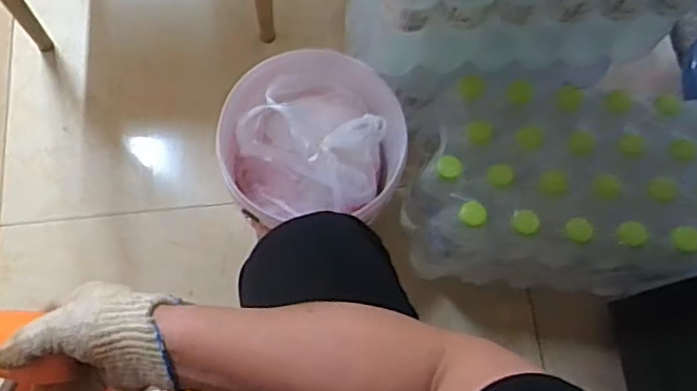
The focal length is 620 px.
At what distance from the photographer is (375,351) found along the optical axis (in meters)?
0.422

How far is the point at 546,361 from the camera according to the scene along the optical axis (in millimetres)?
953

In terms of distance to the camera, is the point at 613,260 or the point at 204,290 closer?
the point at 613,260

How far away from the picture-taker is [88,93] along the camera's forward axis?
1004mm

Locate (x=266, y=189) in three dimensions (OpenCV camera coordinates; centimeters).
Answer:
(-11.3, -0.9, 82.9)

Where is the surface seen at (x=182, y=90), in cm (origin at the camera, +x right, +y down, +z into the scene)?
(-28.2, -17.7, 101.8)

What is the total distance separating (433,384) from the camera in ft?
1.353

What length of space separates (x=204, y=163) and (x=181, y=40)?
0.237 metres

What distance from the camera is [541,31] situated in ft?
2.489

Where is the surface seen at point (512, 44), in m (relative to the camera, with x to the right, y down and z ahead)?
(0.207, -0.193, 0.789)

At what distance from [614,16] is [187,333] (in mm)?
601

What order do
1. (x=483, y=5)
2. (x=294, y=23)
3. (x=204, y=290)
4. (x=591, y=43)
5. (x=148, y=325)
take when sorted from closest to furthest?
1. (x=148, y=325)
2. (x=483, y=5)
3. (x=591, y=43)
4. (x=204, y=290)
5. (x=294, y=23)

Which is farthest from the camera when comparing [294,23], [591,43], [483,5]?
[294,23]

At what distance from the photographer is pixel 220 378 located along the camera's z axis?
42.6cm

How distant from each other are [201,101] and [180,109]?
0.038 metres

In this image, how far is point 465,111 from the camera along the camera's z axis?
817 mm

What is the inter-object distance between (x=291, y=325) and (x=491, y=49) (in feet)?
1.657

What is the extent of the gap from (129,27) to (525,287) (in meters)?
0.787

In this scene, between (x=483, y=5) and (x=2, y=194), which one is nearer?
(x=483, y=5)

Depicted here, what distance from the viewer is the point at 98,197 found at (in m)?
0.955

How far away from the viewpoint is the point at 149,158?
3.236 ft

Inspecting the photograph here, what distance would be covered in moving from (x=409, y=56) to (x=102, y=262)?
554 millimetres
